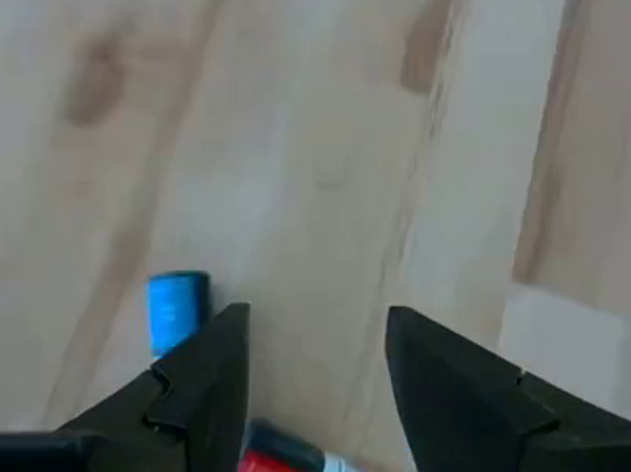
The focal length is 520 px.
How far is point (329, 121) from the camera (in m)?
0.185
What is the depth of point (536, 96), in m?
0.198
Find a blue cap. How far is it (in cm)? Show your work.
Pixel: (178, 310)
Edge pixels: (147, 316), (211, 310)
Size in pixels = sqrt((211 - 147)^2 + (316 - 310)^2) = 64 px
Actual size ≈ 1.8 cm
Depth = focal length * actual size / size in pixels = 520 * 1.8 / 64 = 14.6 cm
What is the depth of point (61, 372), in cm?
15.7
